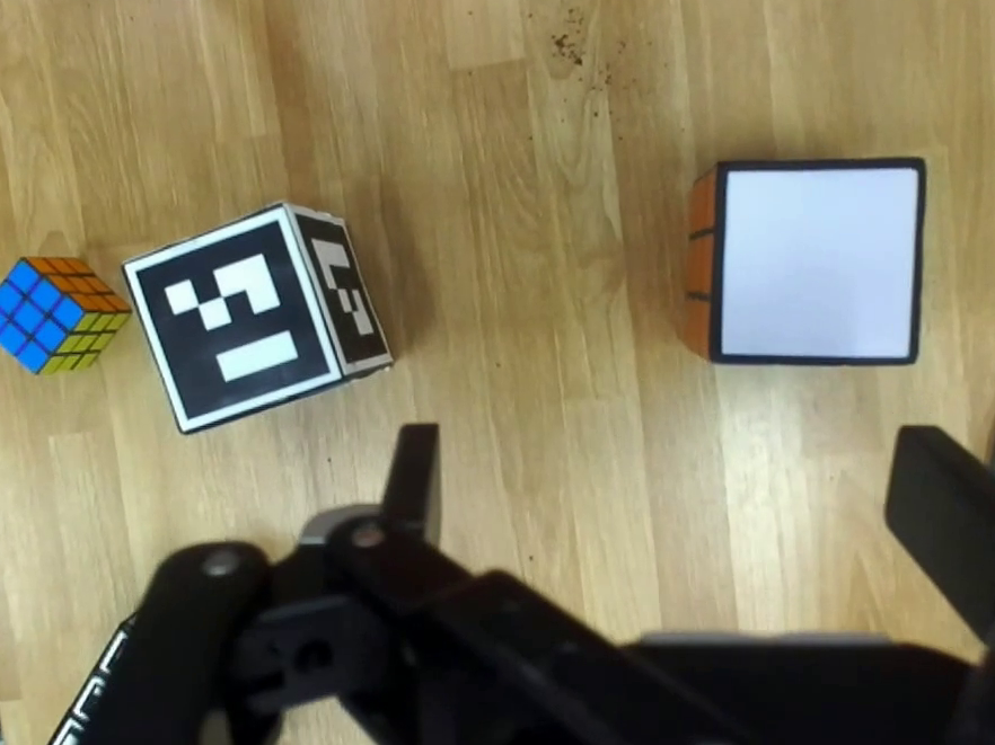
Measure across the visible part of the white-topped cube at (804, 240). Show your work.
Actual size ≈ 5.4 cm
Edges: (804, 160), (804, 364)
Apparent size = 364 - 160 = 204 px
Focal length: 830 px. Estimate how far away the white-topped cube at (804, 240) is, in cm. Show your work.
Distance = focal length * actual size / apparent size = 830 * 5.4 / 204 = 22.0 cm
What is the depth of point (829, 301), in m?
0.222
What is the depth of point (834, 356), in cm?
22.4
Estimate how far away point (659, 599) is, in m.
0.294
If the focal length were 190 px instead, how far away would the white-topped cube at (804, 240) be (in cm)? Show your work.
Distance = focal length * actual size / apparent size = 190 * 5.4 / 204 = 5.0 cm
